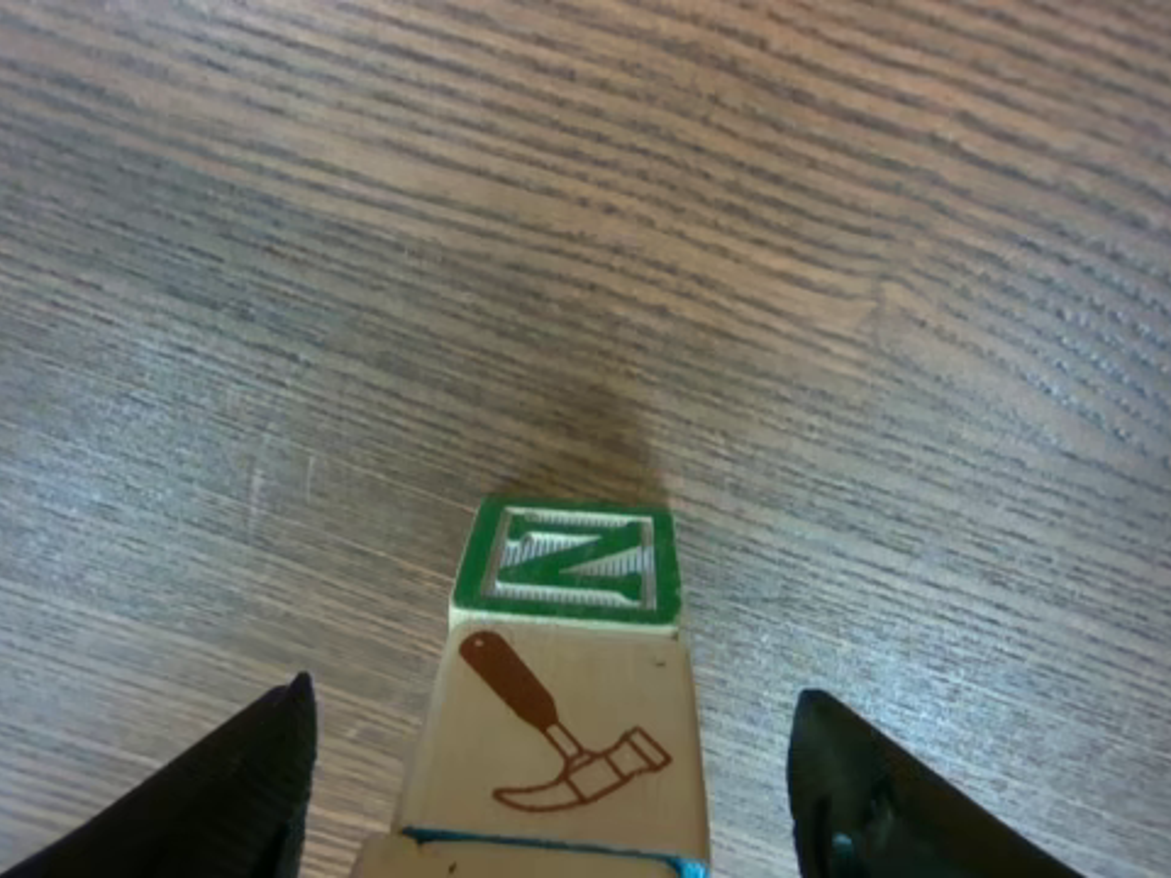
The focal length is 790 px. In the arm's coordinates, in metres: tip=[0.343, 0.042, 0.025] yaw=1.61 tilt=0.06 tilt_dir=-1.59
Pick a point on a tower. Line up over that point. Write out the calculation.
Tower: at (564, 640)
Going straight down, the gripper lands at: (563, 557)
Offset right in the image ≈ 0.001 m
Offset up in the image ≈ 0.012 m, after correcting for the viewing angle (in raw pixels, the point is below the landing spot)
Image right, in the arm's axes = (cos(yaw), sin(yaw)) = (cos(1.61), sin(1.61)) = (-0.039, 0.999)
Image up, in the arm's axes = (-sin(yaw), cos(yaw)) = (-0.999, -0.039)
Move = offset right × image right + offset up × image up = 0.001 × (-0.039, 0.999) + 0.012 × (-0.999, -0.039) = (-0.012, 0.001) m
New position = tip + move = (0.343, 0.042) + (-0.012, 0.001) = (0.331, 0.043) m
Distance to move = √((-0.012)² + 0.001²) = 0.012 m
Lined up already (within 0.02 m)? 0.012 < 0.02, so yes
